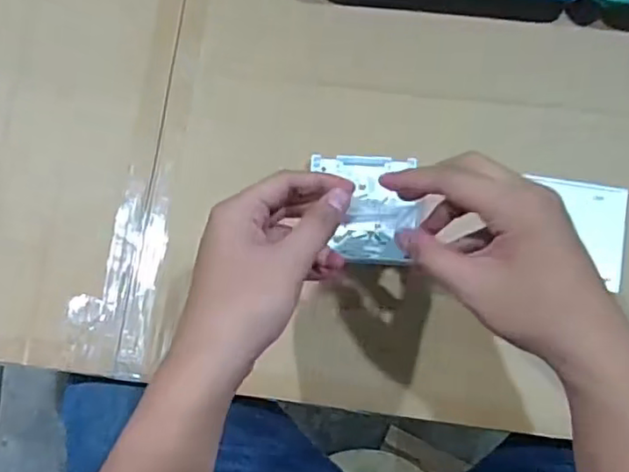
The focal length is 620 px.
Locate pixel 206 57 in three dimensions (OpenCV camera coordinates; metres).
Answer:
(-0.092, -0.152, 0.550)

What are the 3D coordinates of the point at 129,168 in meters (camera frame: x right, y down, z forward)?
(-0.155, -0.055, 0.531)

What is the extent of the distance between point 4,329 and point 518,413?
0.414 metres

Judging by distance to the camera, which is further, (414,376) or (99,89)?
(99,89)

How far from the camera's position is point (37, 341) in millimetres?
501

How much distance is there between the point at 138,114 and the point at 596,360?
1.346 feet

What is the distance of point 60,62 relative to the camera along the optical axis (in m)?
0.563

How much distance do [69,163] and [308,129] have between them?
0.206 m

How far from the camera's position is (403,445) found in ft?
3.673

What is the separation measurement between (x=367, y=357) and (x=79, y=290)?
0.242 metres

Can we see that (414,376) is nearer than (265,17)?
Yes

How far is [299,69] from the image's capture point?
21.73 inches

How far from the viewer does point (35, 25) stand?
57.4 centimetres

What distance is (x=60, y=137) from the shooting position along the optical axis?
1.787ft

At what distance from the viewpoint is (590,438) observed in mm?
332

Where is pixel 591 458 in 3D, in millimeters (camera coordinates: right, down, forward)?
(156, 125, 334)

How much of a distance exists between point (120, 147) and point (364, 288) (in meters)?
0.239

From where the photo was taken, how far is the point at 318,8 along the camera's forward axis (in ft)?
1.821

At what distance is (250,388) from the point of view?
472 millimetres

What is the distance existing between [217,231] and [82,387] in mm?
257
